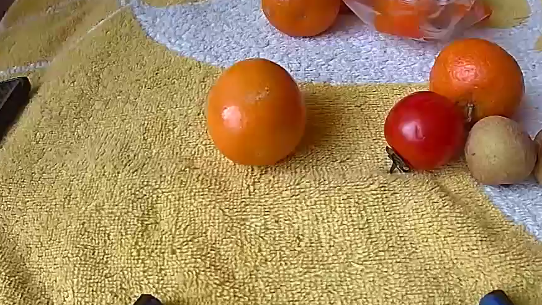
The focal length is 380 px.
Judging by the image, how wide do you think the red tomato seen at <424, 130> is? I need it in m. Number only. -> 0.030
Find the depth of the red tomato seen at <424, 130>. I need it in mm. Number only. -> 127
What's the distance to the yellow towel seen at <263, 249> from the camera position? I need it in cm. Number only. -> 12.0
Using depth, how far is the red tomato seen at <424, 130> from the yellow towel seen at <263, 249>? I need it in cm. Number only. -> 6.7
